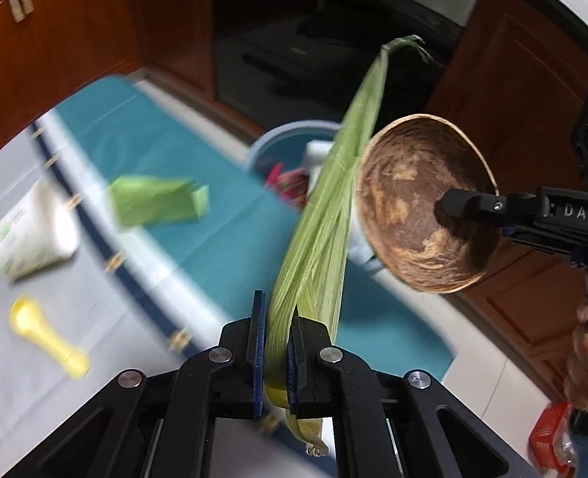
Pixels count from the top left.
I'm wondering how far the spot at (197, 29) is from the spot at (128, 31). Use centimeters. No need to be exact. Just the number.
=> 46
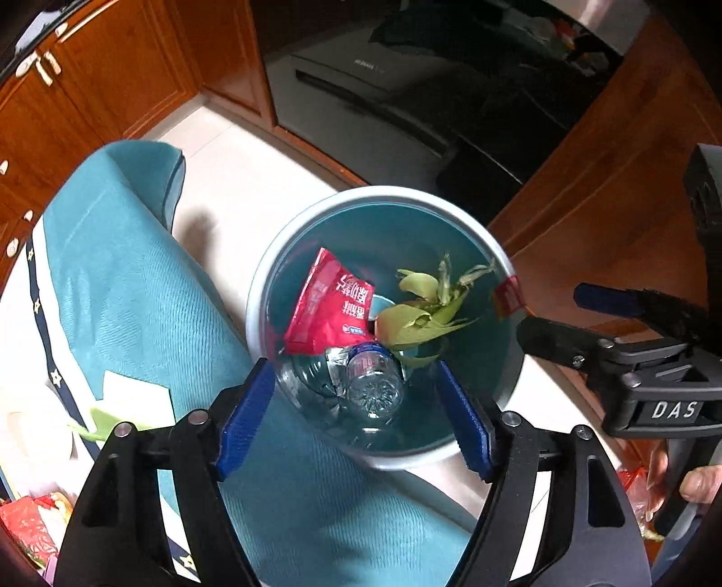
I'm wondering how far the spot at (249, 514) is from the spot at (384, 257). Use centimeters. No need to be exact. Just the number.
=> 29
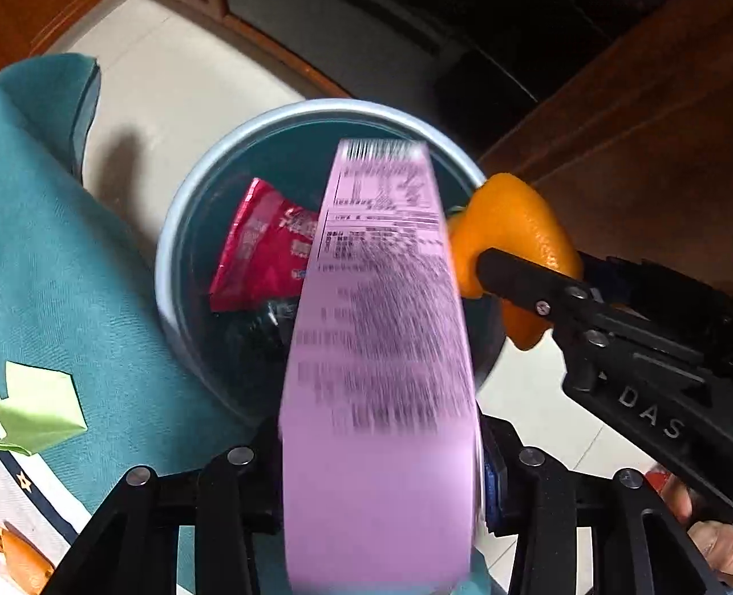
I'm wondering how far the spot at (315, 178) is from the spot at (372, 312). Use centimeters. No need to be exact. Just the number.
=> 23
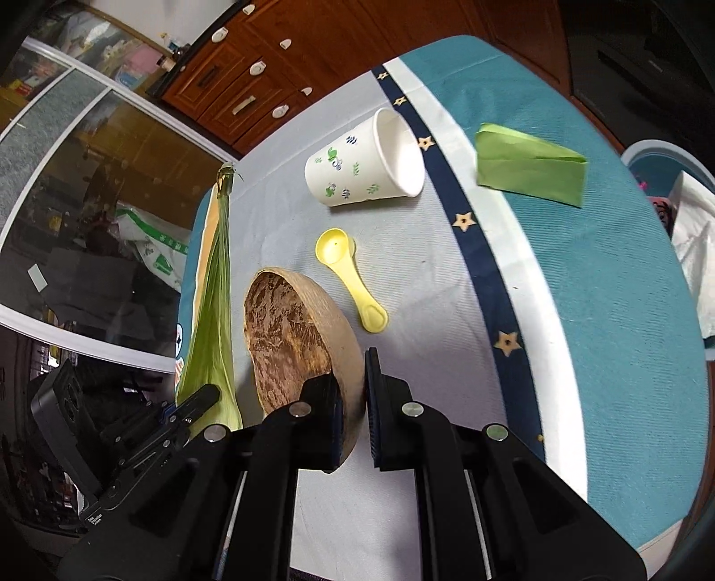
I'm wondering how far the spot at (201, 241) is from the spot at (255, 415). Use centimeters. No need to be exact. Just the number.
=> 33
